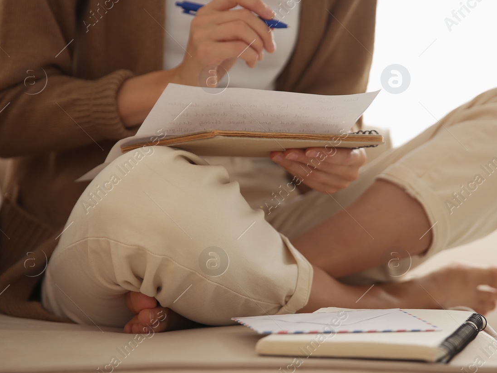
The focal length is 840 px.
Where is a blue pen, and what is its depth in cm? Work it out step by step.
Pixel: (196, 6)
Endpoints: (176, 3), (286, 27)
Apparent size = √((286 − 176)² + (27 − 3)²) = 113 px
Physical size ≈ 14.7 cm
Distance from the camera = focal length × physical size ÷ apparent size = 840 × 14.7 ÷ 113 = 109.3 cm
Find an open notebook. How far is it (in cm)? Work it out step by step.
Pixel: (247, 122)
Endpoints: (79, 179), (381, 135)
Apparent size = √((381 − 79)² + (179 − 135)²) = 305 px
Physical size ≈ 33.9 cm
Distance from the camera = focal length × physical size ÷ apparent size = 840 × 33.9 ÷ 305 = 93.4 cm
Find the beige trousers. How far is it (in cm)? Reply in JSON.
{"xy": [257, 215], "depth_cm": 95.0}
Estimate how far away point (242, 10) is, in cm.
102.4
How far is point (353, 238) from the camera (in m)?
1.079
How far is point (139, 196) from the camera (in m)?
0.882
